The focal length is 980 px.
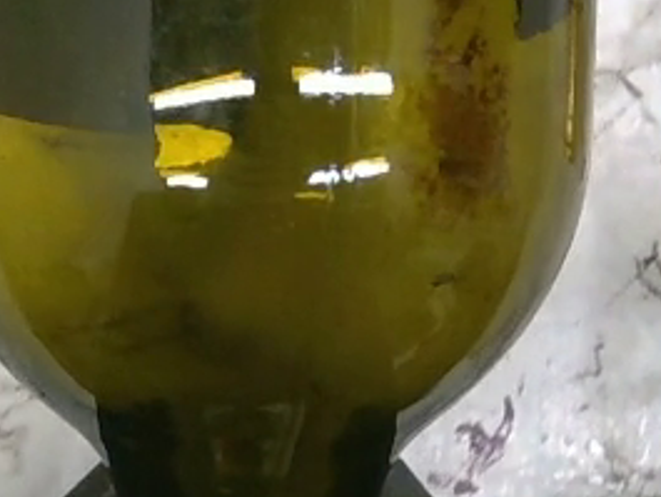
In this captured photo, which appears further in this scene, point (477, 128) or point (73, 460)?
point (73, 460)

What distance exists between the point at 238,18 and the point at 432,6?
0.056 ft

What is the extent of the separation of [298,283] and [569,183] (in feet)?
0.118

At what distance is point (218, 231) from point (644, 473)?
0.425 ft

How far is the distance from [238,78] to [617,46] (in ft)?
0.393

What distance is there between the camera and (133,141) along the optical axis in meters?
0.081

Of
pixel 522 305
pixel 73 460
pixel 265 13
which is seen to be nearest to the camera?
pixel 265 13

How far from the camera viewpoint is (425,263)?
3.56 inches

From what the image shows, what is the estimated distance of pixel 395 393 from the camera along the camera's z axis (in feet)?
0.316

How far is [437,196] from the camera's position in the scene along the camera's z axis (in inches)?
3.52

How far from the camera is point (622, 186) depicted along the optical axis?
183 mm

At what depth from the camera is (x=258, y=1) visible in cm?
8.0

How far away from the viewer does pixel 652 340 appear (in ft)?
0.603

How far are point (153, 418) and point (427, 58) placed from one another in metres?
0.042

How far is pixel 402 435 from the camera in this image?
0.347 feet

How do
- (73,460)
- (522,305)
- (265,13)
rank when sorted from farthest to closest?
1. (73,460)
2. (522,305)
3. (265,13)

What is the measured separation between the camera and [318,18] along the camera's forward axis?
3.22 inches

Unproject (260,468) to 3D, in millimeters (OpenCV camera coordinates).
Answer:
(-7, 22, 96)

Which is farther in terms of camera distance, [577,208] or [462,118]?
[577,208]

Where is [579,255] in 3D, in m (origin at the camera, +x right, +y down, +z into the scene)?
(0.046, 0.002, 0.181)

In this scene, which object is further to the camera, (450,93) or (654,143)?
(654,143)

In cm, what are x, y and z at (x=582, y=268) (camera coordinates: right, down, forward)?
(4.6, 0.4, 18.1)

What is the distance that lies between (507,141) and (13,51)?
0.045 m
